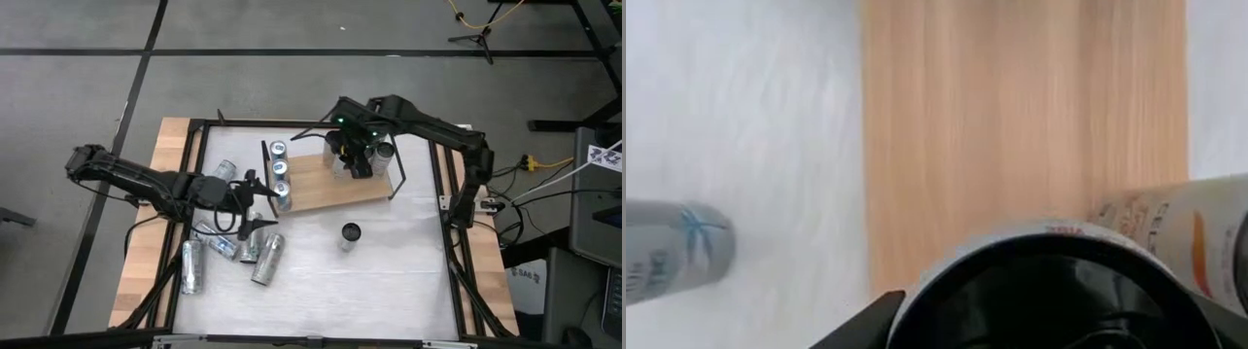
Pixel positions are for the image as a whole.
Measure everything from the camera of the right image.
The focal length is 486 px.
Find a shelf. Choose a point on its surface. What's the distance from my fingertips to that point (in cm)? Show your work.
Where the fingertips would meet: pixel (1035, 322), depth: about 10.9 cm
Shelf: pixel (1021, 136), depth: about 29.5 cm
Forward = object depth - fingertip depth = 29.5 - 10.9 = 18.6 cm
Right of the fingertips: about 1.0 cm
Down from the fingertips: about -8.1 cm
Total distance = sqrt(forward^2 + right^2 + down^2) = sqrt(18.6^2 + 1.0^2 + (-8.1)^2) = 20.3 cm
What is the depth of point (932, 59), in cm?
28.7
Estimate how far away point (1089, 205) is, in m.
0.300
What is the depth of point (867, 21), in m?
0.283
